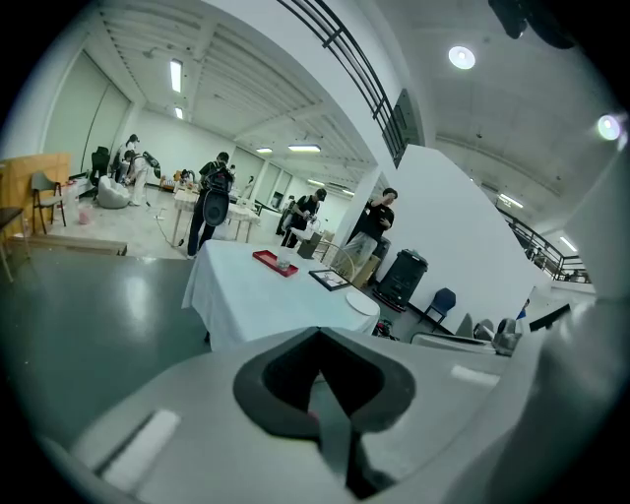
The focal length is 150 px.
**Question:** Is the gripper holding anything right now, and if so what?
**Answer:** Nothing, it's empty

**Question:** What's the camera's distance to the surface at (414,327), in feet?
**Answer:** 6.7ft

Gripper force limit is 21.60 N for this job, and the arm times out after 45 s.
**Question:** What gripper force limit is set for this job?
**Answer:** The gripper force limit is 21.60 N.

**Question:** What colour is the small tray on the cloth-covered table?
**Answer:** Red

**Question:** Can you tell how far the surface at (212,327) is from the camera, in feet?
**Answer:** 1.2ft

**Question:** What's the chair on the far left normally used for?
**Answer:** Sitting on

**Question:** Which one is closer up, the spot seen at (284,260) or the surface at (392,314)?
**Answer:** the spot seen at (284,260)

